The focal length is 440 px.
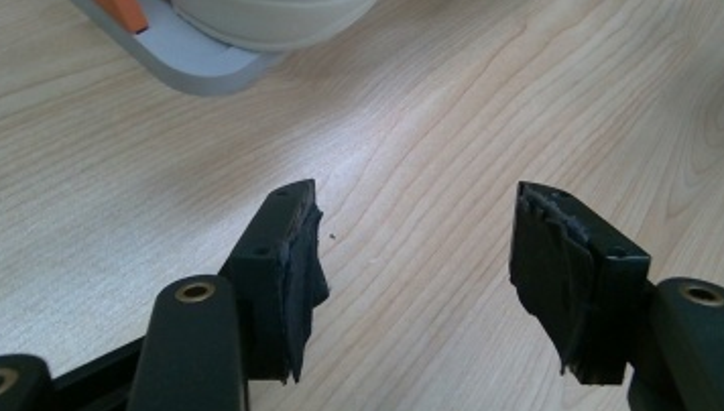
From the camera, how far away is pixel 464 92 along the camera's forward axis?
21.0 cm

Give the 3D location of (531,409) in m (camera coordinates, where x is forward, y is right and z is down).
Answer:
(0.163, 0.064, 0.077)

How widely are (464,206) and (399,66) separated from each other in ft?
0.234

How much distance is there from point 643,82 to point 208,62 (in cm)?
25.5

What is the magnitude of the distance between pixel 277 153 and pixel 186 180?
0.034 m

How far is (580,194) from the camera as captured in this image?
0.213m

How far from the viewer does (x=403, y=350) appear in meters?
0.155

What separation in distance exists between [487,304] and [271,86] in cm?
12.1

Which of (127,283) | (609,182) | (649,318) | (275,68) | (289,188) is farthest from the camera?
(609,182)

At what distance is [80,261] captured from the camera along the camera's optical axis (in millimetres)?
131

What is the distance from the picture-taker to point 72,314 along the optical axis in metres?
0.126

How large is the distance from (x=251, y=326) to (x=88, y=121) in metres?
0.113

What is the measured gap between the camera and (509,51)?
23.3 cm

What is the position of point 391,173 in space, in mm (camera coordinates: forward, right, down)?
(180, 12, -13)

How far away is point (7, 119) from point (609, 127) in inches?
10.54

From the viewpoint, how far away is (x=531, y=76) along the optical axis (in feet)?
0.762

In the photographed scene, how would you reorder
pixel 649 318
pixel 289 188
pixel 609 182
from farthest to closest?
pixel 609 182, pixel 289 188, pixel 649 318

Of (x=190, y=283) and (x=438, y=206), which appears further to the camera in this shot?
(x=438, y=206)

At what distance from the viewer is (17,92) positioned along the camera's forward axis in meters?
0.142

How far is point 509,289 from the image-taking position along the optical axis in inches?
7.05

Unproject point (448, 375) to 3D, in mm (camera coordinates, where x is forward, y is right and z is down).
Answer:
(157, 31, 61)

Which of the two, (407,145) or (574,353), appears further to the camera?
(407,145)

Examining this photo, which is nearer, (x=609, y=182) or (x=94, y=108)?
(x=94, y=108)
